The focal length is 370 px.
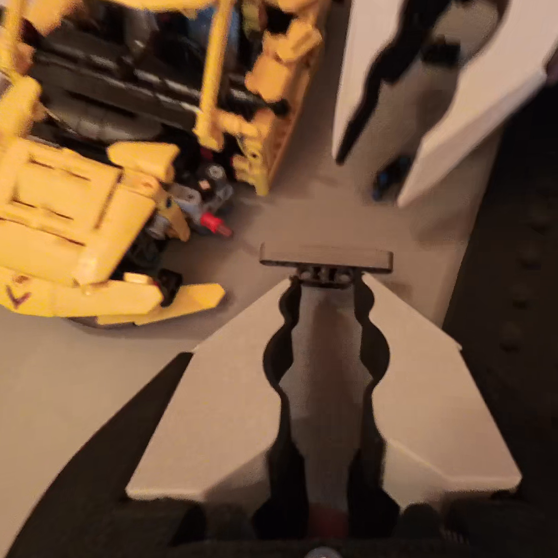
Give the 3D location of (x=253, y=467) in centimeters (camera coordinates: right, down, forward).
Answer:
(-0.4, 3.4, 6.6)

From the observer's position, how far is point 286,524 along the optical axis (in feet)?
0.46

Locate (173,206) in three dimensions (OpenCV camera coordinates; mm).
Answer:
(-42, -28, 165)

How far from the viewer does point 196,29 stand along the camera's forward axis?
195 millimetres

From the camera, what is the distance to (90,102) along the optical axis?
0.17 metres

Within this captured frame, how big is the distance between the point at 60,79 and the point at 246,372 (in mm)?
149

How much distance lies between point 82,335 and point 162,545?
0.444 feet

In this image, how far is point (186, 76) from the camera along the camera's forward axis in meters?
0.17

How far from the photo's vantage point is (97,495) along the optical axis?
0.211 ft

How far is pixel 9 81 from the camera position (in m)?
0.20

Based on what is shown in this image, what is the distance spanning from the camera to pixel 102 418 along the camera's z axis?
0.521 ft

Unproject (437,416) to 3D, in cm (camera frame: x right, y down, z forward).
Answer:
(3.3, 2.9, 7.1)

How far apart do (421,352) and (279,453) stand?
0.04 meters

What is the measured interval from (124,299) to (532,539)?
0.14 metres

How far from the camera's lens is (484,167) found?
20.4 cm

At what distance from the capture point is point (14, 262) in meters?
0.15

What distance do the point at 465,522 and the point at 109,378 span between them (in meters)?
0.15

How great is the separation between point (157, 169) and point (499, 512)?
0.15 metres
